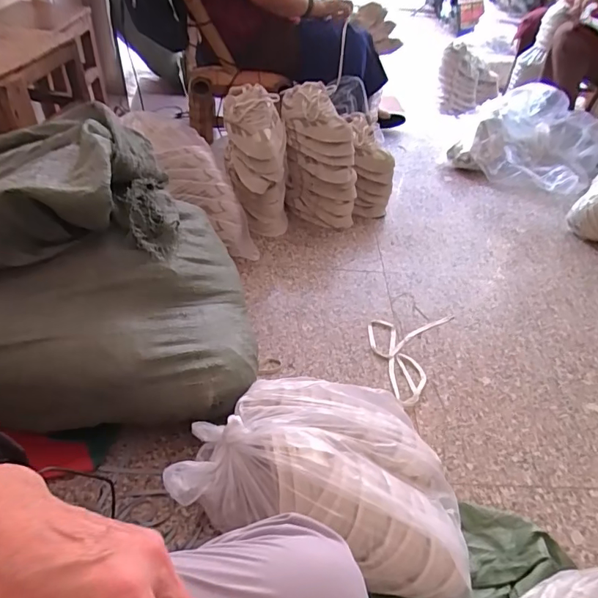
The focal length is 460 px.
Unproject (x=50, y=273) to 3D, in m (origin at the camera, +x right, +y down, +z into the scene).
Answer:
(-0.381, -0.039, 0.703)

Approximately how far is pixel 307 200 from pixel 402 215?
0.337m

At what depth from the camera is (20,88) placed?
37.52 inches

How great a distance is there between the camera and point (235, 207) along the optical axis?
116.2cm

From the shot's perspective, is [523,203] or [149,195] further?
[523,203]

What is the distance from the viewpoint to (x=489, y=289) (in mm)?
1302

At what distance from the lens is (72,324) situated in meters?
0.696

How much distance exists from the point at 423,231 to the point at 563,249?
44.6 cm

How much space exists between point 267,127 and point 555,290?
3.038ft

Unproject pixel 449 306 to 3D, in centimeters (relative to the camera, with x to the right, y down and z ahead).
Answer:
(40.1, 2.1, 122.1)

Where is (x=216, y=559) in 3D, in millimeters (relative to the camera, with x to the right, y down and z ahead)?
(-60, 189, 333)

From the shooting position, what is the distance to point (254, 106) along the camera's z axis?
1.175 metres

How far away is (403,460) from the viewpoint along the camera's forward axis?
0.739 meters

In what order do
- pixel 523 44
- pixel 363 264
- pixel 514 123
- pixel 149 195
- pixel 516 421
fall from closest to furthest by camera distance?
1. pixel 149 195
2. pixel 516 421
3. pixel 363 264
4. pixel 514 123
5. pixel 523 44

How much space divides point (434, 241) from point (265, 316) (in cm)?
64.2

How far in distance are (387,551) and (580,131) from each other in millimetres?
1953

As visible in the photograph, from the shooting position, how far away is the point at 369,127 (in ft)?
4.759

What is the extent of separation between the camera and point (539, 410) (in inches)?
39.20

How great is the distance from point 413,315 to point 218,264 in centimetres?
54.6

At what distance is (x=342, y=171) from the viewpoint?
132.6cm

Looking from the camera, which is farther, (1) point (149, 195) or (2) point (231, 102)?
(2) point (231, 102)

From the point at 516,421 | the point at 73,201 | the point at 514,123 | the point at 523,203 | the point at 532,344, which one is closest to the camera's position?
the point at 73,201

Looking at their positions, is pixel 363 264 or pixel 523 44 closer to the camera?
pixel 363 264
